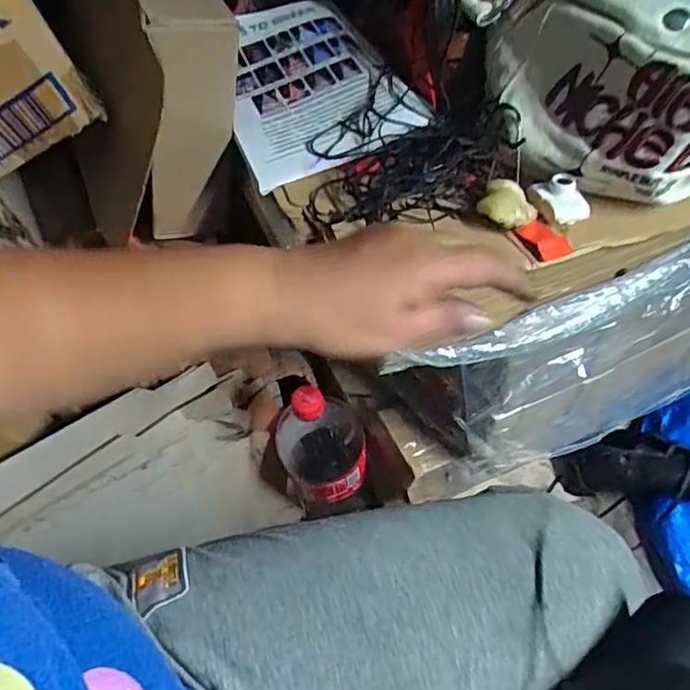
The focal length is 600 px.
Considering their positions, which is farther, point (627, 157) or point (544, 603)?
point (627, 157)

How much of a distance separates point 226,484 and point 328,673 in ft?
1.310

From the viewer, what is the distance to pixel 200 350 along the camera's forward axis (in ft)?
0.989

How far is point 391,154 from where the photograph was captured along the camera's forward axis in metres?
0.478

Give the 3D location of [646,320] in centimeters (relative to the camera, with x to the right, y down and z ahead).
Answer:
(23.7, -1.9, 47.2)

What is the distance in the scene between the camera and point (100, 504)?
59.7 centimetres

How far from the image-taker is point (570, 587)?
1.016 feet

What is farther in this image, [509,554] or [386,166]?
[386,166]

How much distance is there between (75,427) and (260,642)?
1.186 ft

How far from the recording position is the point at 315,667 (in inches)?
11.20

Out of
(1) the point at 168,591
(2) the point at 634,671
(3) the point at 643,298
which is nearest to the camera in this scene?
(2) the point at 634,671

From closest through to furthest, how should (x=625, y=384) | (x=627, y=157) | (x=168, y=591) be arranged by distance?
(x=168, y=591)
(x=627, y=157)
(x=625, y=384)

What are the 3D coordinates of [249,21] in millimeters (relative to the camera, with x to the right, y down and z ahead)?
(-97, -327, 609)

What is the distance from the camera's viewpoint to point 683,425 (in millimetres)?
767

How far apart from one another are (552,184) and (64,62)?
1.190 feet

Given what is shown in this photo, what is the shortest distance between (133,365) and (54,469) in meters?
0.336

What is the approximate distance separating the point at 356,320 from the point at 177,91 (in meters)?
0.349

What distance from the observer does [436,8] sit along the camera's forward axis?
50.3cm

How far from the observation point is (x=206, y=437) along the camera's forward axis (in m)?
0.627

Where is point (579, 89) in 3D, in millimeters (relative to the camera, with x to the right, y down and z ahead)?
(165, -180, 424)

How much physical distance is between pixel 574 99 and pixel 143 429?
474 mm

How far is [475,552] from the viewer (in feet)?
1.034

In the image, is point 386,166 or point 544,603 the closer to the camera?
point 544,603
